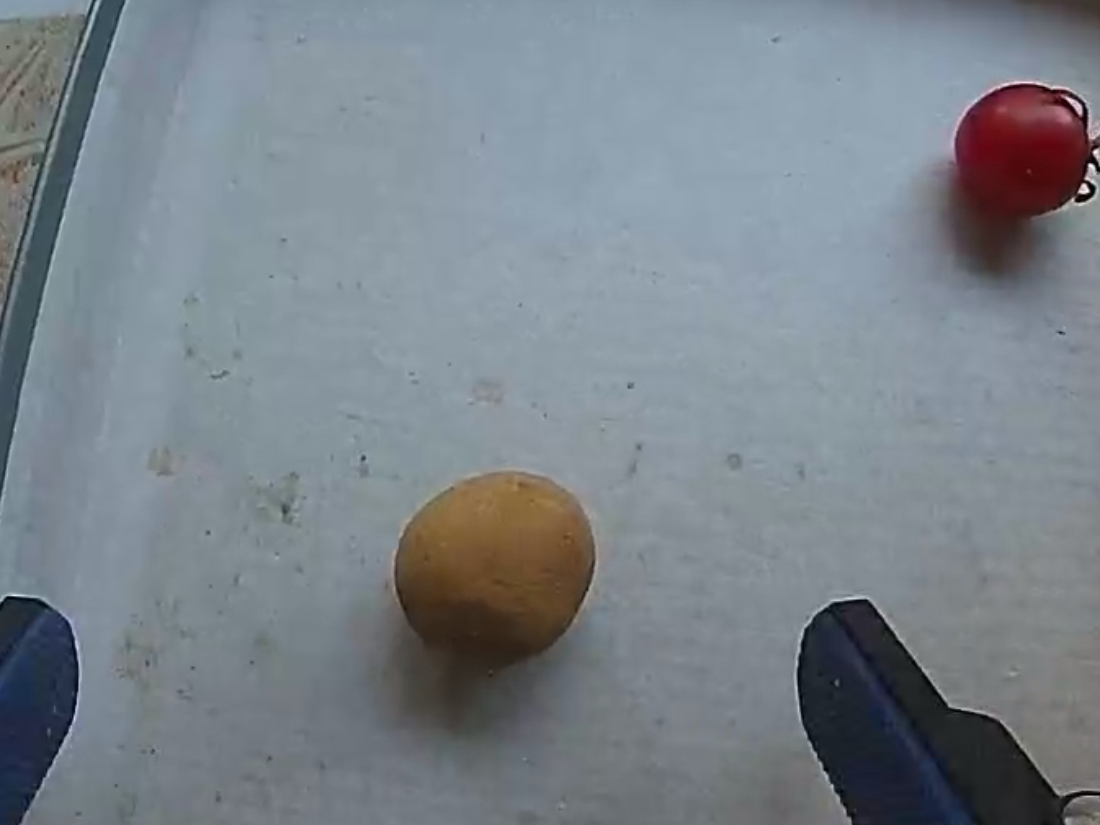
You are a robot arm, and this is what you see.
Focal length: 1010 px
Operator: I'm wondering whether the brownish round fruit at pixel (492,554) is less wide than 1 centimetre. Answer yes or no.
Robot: no
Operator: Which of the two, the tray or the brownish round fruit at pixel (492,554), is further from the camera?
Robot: the tray
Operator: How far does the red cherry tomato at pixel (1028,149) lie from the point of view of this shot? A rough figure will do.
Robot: about 14 centimetres
